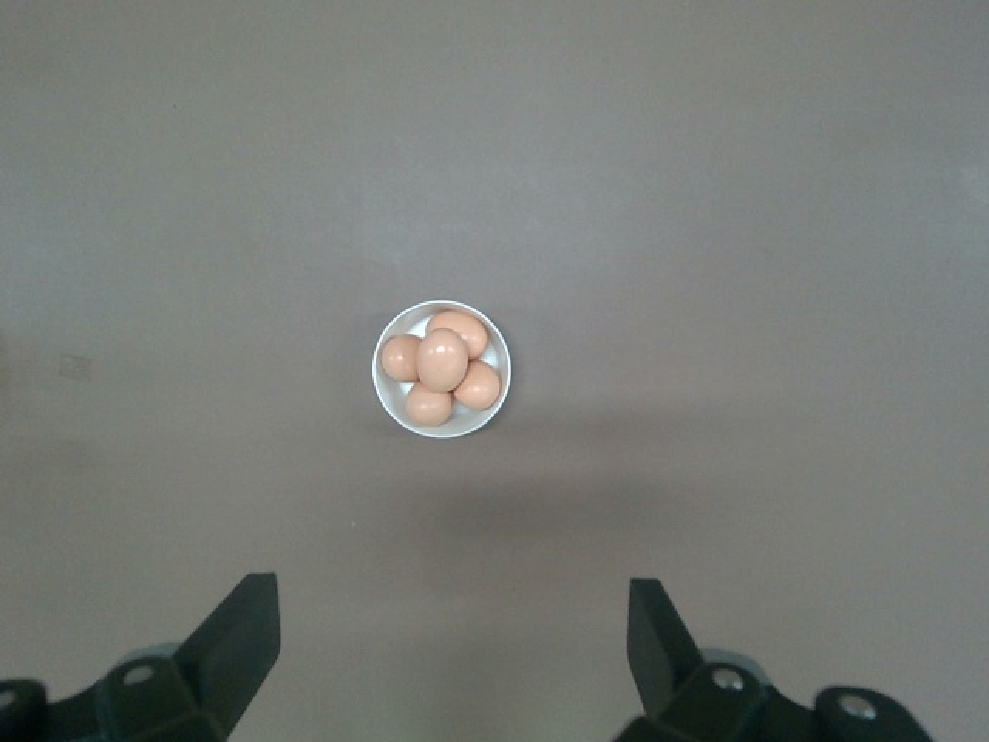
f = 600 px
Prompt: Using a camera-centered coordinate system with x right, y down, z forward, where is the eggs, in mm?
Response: [-46, -3, 505]

